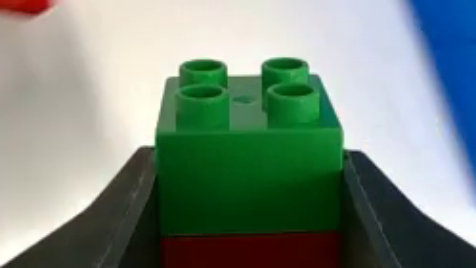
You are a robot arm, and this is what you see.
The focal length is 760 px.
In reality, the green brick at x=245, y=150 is 0.031 meters wide.
